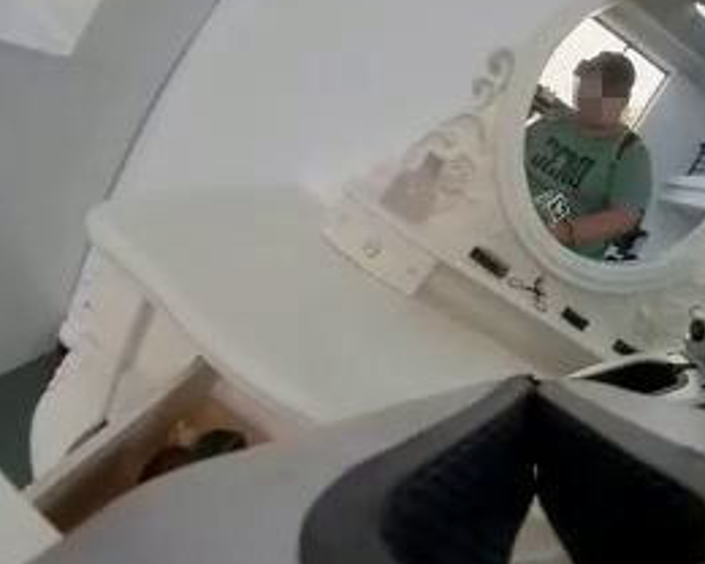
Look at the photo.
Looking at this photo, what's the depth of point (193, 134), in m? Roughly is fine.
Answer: 0.84 metres or so.
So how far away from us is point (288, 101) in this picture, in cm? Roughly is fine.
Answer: About 76 centimetres from the camera.
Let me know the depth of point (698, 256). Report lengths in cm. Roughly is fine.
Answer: I'd say 56 centimetres.
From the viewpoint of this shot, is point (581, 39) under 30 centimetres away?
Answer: No
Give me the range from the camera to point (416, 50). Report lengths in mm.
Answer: That's 655 millimetres.
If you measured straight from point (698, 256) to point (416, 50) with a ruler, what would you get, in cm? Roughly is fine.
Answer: The distance is about 65 centimetres.
